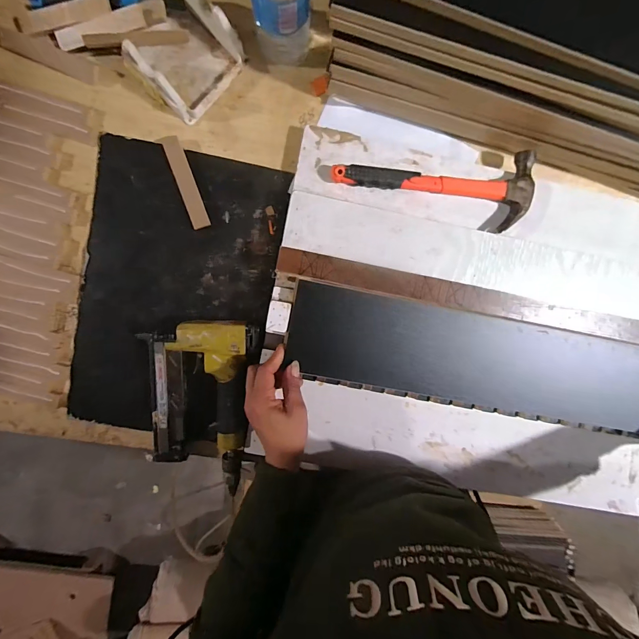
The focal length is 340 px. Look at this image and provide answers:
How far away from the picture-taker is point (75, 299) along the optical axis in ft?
1.432

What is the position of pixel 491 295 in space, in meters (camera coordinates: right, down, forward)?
(0.213, -0.031, 0.428)

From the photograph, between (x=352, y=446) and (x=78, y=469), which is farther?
(x=78, y=469)

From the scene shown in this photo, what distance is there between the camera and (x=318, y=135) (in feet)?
1.366

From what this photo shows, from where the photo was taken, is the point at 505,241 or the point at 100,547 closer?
the point at 505,241

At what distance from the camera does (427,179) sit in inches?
16.44

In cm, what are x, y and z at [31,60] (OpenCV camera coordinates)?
(-35.2, -31.7, 39.9)

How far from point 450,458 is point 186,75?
611mm

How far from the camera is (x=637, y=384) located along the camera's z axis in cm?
45.6

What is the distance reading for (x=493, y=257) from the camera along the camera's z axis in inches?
17.28

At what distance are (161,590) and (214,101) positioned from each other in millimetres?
1362

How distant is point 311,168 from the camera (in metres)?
0.420

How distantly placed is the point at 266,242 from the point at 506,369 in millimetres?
358

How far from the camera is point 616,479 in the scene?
51.0cm

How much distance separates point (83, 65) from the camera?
39.9 centimetres

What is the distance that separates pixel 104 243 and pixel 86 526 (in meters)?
1.189

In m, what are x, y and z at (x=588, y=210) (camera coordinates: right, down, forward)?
(0.357, -0.145, 0.461)

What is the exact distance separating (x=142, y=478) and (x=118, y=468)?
9.0 cm

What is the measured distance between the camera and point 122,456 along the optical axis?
1.174m

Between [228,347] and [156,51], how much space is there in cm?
37.1

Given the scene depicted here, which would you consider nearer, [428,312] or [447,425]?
[428,312]
